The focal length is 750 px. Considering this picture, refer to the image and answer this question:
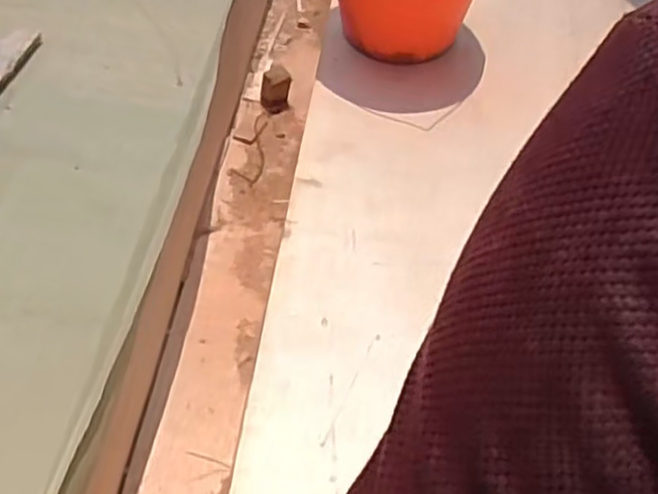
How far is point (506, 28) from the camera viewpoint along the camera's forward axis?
3.352 feet

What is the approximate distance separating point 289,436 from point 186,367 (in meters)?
0.342

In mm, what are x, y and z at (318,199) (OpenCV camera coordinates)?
(-12, -54, 820)

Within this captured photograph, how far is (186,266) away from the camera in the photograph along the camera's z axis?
1046 millimetres

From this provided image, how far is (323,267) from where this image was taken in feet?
2.520

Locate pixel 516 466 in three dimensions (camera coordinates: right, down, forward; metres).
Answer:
(0.035, 0.041, 0.148)

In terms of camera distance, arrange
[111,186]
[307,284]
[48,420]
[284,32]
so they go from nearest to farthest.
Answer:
[48,420] < [307,284] < [111,186] < [284,32]

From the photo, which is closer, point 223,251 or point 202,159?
point 223,251

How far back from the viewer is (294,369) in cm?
70.3

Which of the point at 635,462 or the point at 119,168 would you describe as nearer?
the point at 635,462

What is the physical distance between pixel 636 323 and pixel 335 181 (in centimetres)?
70.8

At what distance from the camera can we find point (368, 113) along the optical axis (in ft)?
2.943

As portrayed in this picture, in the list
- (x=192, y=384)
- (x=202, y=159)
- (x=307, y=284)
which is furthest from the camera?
(x=202, y=159)

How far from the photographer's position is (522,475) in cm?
14.8

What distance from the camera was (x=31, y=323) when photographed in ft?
2.356

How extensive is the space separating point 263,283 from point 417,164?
0.306 metres

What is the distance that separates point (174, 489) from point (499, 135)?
55.5 centimetres

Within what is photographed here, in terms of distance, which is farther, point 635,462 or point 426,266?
point 426,266

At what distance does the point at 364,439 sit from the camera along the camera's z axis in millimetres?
664

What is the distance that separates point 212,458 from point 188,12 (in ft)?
1.959

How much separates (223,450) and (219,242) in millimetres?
302

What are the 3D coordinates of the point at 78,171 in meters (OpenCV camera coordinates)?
(-0.285, -0.088, 0.846)

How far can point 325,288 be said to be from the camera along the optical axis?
0.755m
